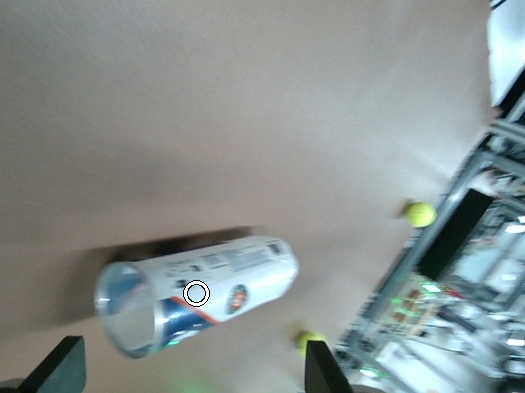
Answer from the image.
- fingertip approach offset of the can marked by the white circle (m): 0.13
